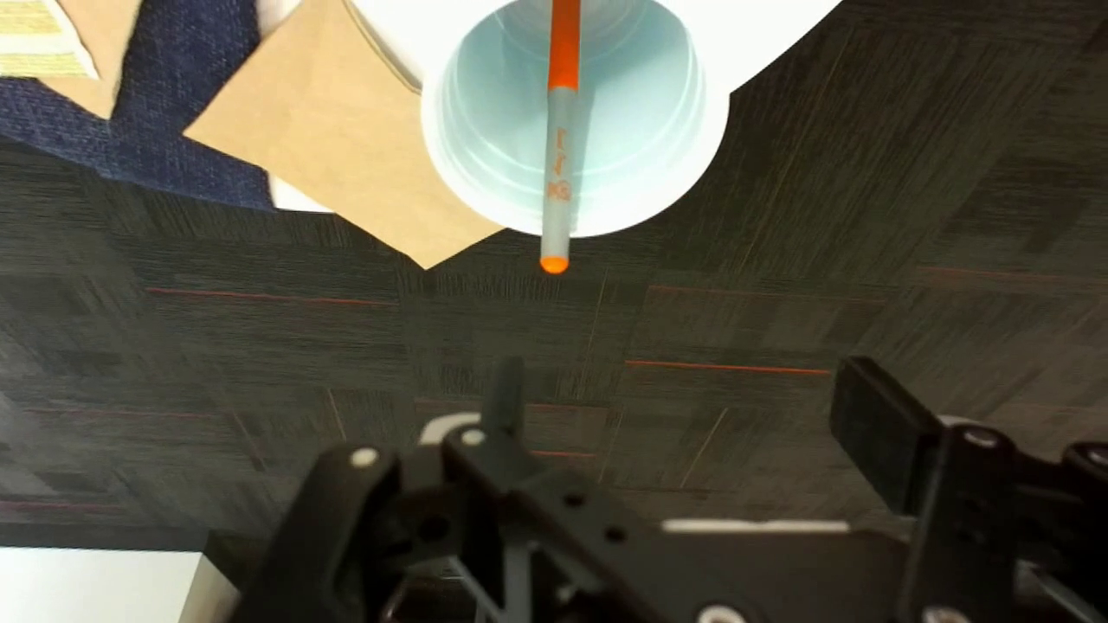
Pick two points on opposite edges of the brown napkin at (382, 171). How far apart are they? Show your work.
Real size: about 15.8 cm
Edges: (250, 57), (468, 245)
Size in pixels = sqrt((468 - 250)^2 + (245 - 57)^2) = 288 px
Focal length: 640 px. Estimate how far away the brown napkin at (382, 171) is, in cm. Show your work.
Depth = focal length * real size / size in pixels = 640 * 15.8 / 288 = 35.1 cm
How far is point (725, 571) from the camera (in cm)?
8.6
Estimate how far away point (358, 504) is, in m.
0.10
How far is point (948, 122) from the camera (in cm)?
117.9
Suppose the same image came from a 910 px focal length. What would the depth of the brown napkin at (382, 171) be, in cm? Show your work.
Depth = focal length * real size / size in pixels = 910 * 15.8 / 288 = 49.9 cm
